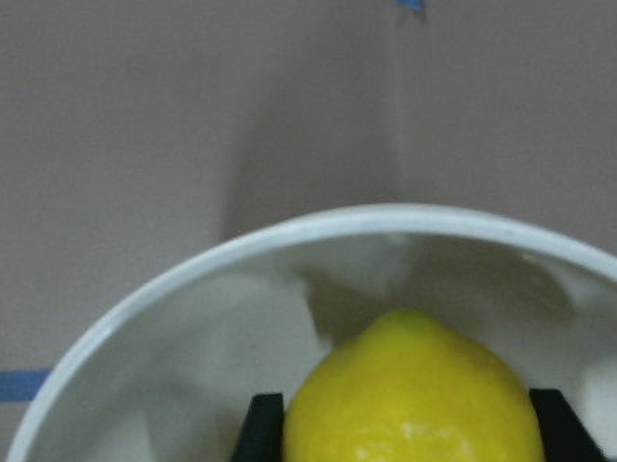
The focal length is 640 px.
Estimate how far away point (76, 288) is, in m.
0.181
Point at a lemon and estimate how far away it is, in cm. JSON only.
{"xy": [412, 428], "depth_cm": 12.6}
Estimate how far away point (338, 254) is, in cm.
16.3
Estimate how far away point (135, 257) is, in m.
0.178
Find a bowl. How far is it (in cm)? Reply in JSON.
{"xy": [141, 407], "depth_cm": 14.6}
